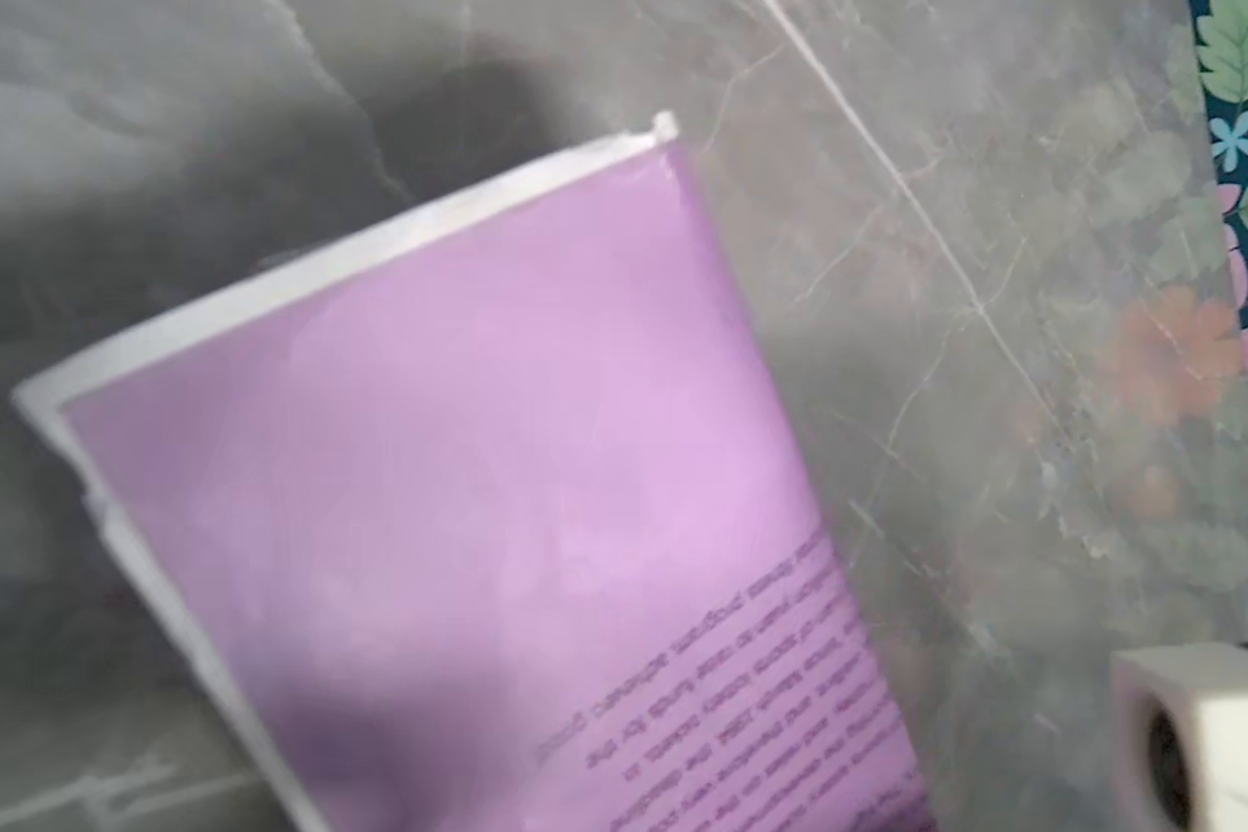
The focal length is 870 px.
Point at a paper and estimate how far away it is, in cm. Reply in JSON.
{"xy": [443, 464], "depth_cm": 10.9}
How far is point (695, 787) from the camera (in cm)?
13.3
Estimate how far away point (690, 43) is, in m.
0.195
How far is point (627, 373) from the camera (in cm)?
12.5
